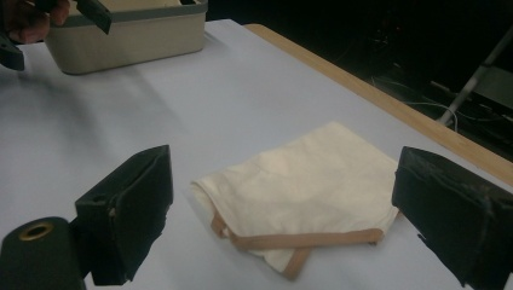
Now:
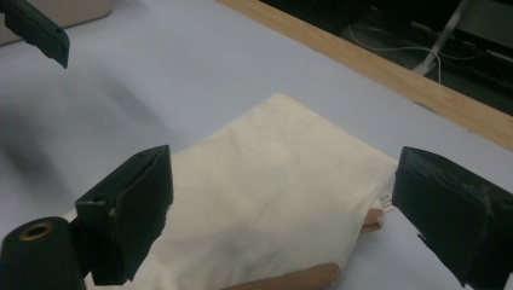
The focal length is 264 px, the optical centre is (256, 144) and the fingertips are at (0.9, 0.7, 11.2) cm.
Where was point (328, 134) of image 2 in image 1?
[372, 154]
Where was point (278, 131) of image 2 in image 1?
[336, 147]
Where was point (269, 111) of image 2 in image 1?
[328, 133]
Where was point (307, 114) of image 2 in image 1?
[356, 138]
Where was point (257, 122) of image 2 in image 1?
[320, 139]
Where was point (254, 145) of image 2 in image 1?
[320, 154]
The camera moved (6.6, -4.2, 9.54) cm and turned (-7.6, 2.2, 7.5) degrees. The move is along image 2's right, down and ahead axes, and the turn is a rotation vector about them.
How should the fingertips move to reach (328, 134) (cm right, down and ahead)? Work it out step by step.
Match in image 1: (372, 154)
Lens distortion: small
Corrected for the turn = (372, 154) rotated by (7.6, -2.2, -7.5) degrees = (359, 105)
Parallax in x = 359 - 328 = 31 px
Pixels from centre = 359 - 256 = 103 px
Depth = (focal length × move right - pixels from centre × move ahead) / parallax = (264 × 6.6 - 103 × 9.54) / 31 = (1742.4 - 982.62) / 31 = 759.78 / 31 = 24.5 cm
Right of the camera = (x - centre x) × depth / focal length = (328 - 256) × 24.5 / 264 = 6.7 cm
Down from the camera = (y - centre y) × depth / focal length = (134 - 144) × 24.5 / 264 = -0.9 cm
From the fingertips = (right, down, depth) - fingertips = (6.7, -0.9, 24.5) - (0.9, 0.7, 11.2) = (5.8, -1.6, 13.3) cm
Between the fingers? no
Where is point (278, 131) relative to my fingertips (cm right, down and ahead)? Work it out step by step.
Match in image 1: (336, 147)
Lens distortion: small
Corrected for the turn = (336, 147) rotated by (7.6, -2.2, -7.5) degrees = (323, 102)
Parallax in x = 323 - 278 = 45 px
Pixels from centre = 323 - 256 = 67 px
Depth = (focal length × move right - pixels from centre × move ahead) / parallax = (264 × 6.6 - 67 × 9.54) / 45 = (1742.4 - 639.18) / 45 = 1103.22 / 45 = 24.5 cm
Right of the camera = (x - centre x) × depth / focal length = (278 - 256) × 24.5 / 264 = 2.0 cm
Down from the camera = (y - centre y) × depth / focal length = (131 - 144) × 24.5 / 264 = -1.2 cm
From the fingertips = (right, down, depth) - fingertips = (2.0, -1.2, 24.5) - (0.9, 0.7, 11.2) = (1.1, -1.9, 13.3) cm
Between the fingers? no
